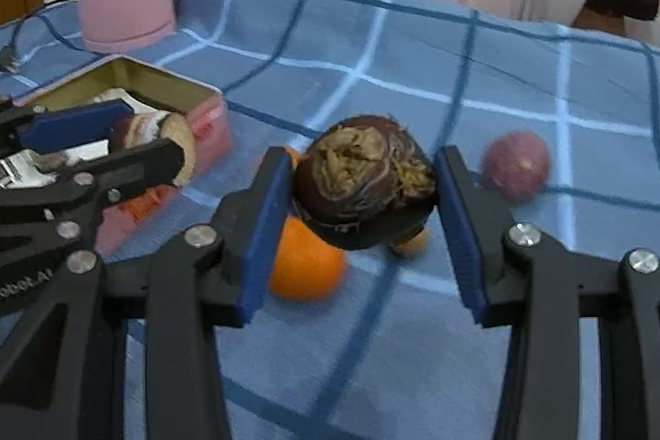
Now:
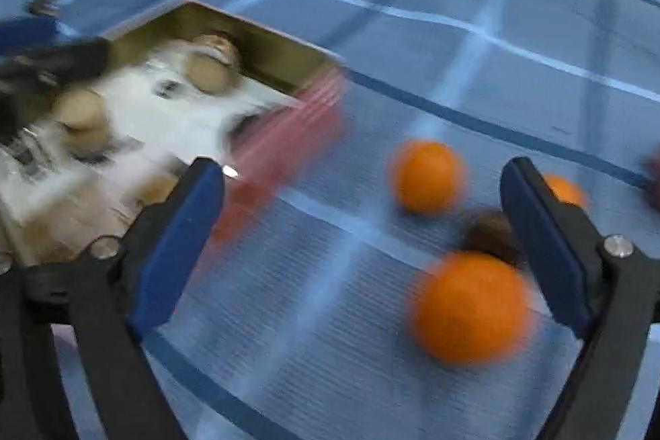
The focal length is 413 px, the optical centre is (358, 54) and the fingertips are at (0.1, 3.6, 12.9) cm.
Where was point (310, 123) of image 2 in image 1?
[199, 137]
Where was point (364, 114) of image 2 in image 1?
[252, 138]
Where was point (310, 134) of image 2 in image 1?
[201, 145]
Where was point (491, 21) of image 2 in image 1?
[364, 62]
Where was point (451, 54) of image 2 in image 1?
[327, 91]
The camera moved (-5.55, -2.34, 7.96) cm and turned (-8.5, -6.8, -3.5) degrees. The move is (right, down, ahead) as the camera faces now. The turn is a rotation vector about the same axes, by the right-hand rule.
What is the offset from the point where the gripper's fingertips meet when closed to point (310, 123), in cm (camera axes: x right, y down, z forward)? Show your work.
In image 1: (199, 137)
Lens distortion: too large to triangulate
Depth ~ 20.5 cm
Right of the camera = (x - centre x) * depth / focal length = (310 - 358) * 20.5 / 413 = -2.4 cm
Down from the camera = (y - centre y) * depth / focal length = (123 - 54) * 20.5 / 413 = 3.4 cm
From the fingertips = (right, down, depth) - fingertips = (-2.4, 3.4, 20.5) - (0.1, 3.6, 12.9) = (-2.5, -0.2, 7.6) cm
Would the fingertips close on that exact spot? no
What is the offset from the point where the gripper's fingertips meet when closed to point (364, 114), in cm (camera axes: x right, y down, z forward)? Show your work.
In image 1: (252, 138)
Lens distortion: too large to triangulate
Depth ~ 25.8 cm
Right of the camera = (x - centre x) * depth / focal length = (364 - 358) * 25.8 / 413 = 0.4 cm
Down from the camera = (y - centre y) * depth / focal length = (114 - 54) * 25.8 / 413 = 3.7 cm
From the fingertips = (right, down, depth) - fingertips = (0.4, 3.7, 25.8) - (0.1, 3.6, 12.9) = (0.3, 0.1, 12.9) cm
Would the fingertips close on that exact spot? no
